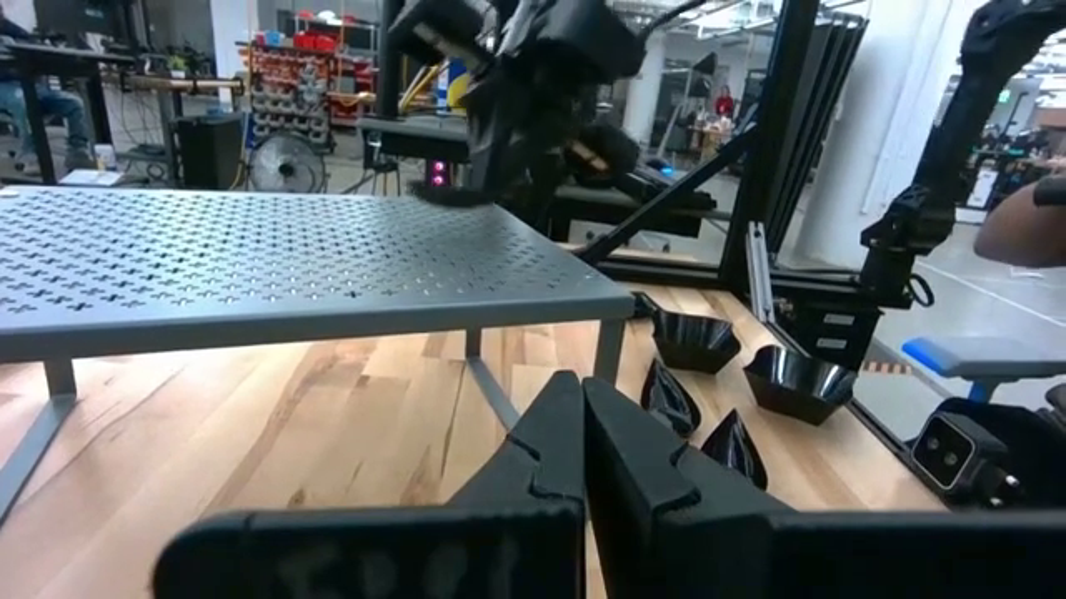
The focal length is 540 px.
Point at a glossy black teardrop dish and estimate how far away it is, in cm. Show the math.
Location: (668, 401)
Edge pixels: (647, 380), (695, 428)
Size in the image = √((695 - 647)² + (428 - 380)²) = 68 px
Real size ≈ 5.9 cm
Depth = focal length · real size / size in the image = 540 · 5.9 / 68 = 46.9 cm
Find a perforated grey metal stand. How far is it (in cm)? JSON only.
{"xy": [145, 272], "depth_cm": 23.4}
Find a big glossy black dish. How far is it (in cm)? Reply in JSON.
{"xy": [801, 385], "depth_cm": 49.2}
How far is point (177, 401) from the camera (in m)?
0.402
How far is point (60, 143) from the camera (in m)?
2.830
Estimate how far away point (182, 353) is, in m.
0.462
